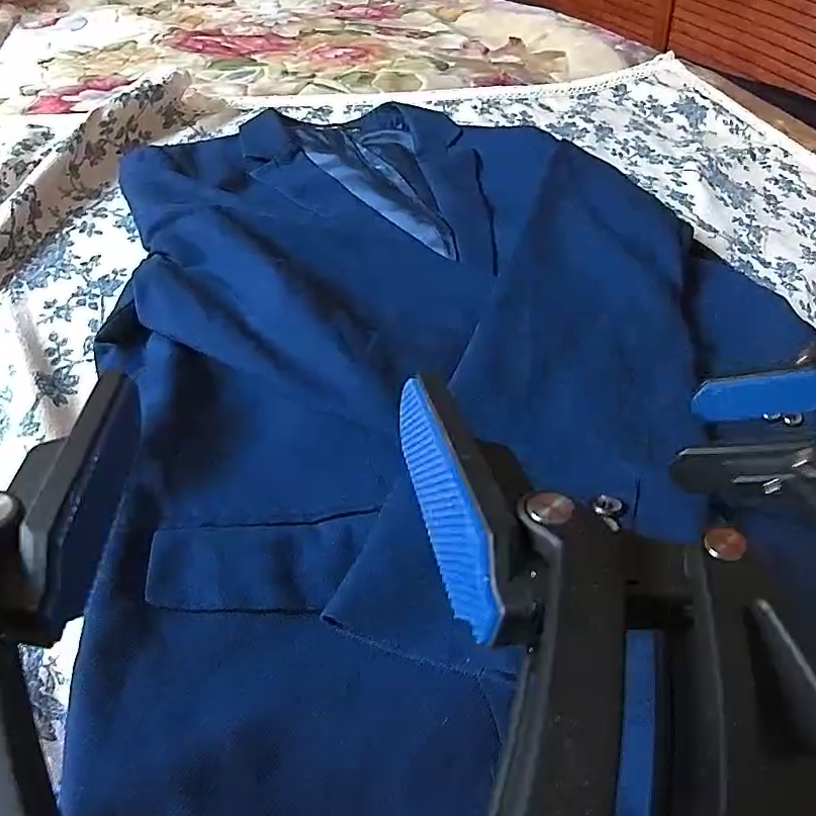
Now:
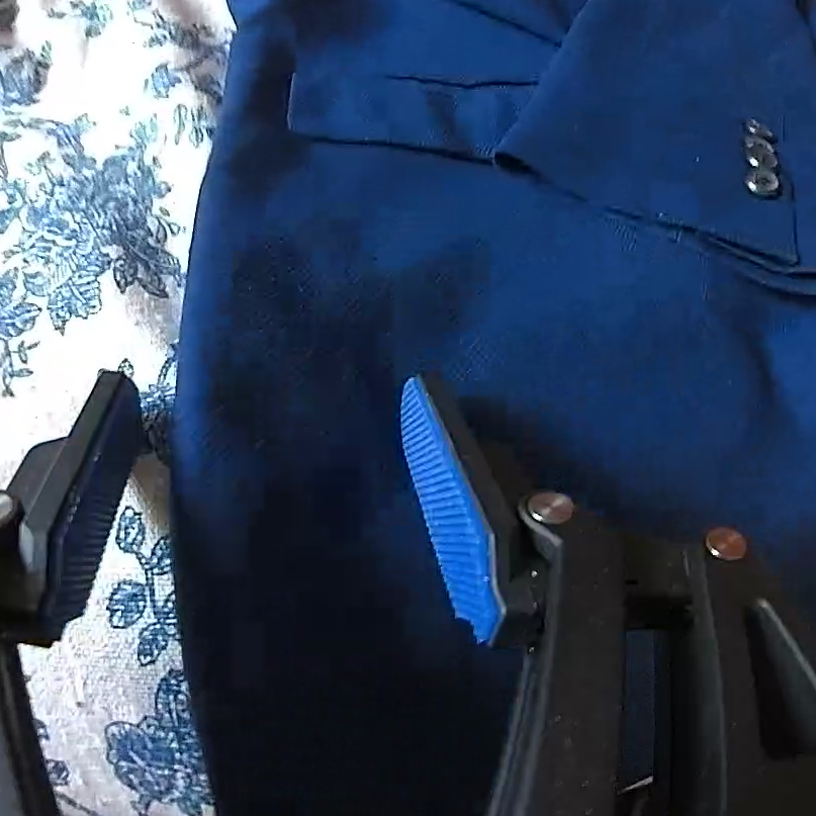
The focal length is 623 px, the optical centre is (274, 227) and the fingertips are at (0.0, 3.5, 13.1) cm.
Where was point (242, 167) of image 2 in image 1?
[105, 652]
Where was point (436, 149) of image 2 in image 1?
[274, 609]
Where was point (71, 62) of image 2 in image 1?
out of view
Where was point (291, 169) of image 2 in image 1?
[145, 651]
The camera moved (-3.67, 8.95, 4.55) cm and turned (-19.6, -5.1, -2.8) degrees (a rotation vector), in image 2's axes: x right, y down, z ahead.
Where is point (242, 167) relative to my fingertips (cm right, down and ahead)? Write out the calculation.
In image 1: (105, 652)
Lens distortion: too large to triangulate
Depth by eye: about 16.4 cm
Right of the camera = (x - centre x) * depth / focal length = (242 - 274) * 16.4 / 623 = -0.8 cm
Down from the camera = (y - centre y) * depth / focal length = (167 - 227) * 16.4 / 623 = -1.6 cm
From the fingertips = (right, down, depth) - fingertips = (-0.8, -1.6, 16.4) - (0.0, 3.5, 13.1) = (-0.8, -5.1, 3.3) cm
Between the fingers? no
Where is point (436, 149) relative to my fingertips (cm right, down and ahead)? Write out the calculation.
In image 1: (274, 609)
Lens distortion: too large to triangulate
Depth by eye: about 18.7 cm
Right of the camera = (x - centre x) * depth / focal length = (436 - 274) * 18.7 / 623 = 4.9 cm
Down from the camera = (y - centre y) * depth / focal length = (149 - 227) * 18.7 / 623 = -2.3 cm
From the fingertips = (right, down, depth) - fingertips = (4.9, -2.3, 18.7) - (0.0, 3.5, 13.1) = (4.9, -5.8, 5.6) cm
Between the fingers? no
